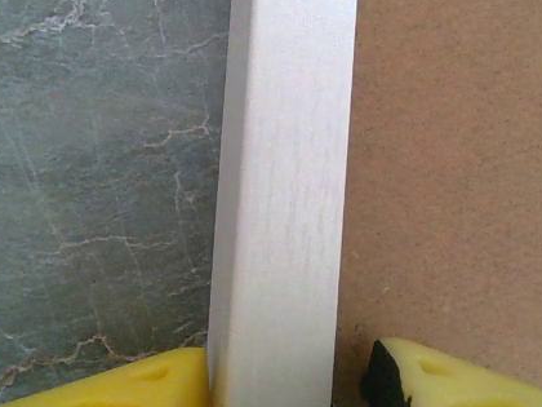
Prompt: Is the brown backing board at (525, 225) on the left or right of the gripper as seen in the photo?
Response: right

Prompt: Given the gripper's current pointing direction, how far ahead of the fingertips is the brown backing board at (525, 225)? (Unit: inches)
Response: 1.2

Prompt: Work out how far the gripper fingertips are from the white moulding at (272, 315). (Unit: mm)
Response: 19

